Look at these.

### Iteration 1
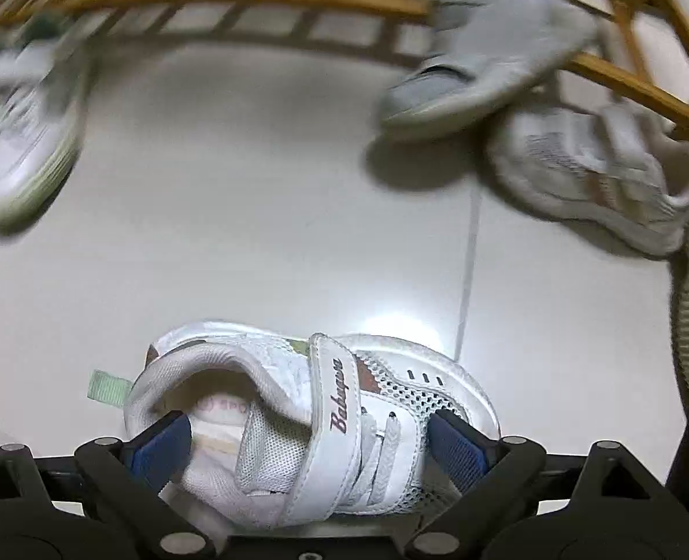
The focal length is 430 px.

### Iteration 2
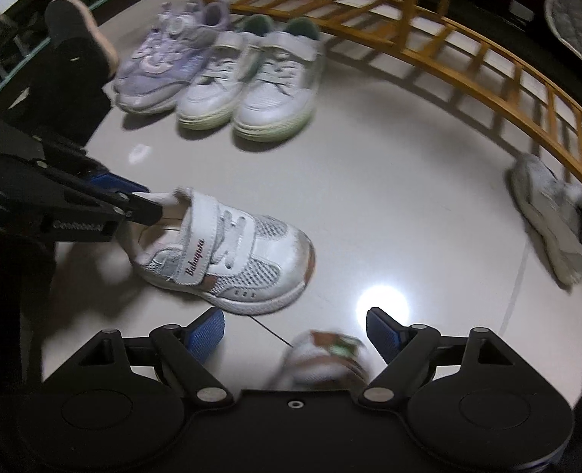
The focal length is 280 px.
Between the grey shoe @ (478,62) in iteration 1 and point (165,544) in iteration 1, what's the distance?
8.6 inches.
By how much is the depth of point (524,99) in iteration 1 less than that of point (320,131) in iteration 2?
2.7 inches.
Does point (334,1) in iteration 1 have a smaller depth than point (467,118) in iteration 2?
Yes.
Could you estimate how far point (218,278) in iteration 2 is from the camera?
7.6 inches.
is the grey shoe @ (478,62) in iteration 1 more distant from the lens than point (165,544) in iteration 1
Yes.
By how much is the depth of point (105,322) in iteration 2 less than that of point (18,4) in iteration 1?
2.7 inches.
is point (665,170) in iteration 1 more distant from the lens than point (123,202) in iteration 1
No.
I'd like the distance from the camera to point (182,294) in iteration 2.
8.9 inches.
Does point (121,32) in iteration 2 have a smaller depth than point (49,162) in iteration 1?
No.
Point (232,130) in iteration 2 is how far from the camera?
11.5 inches.
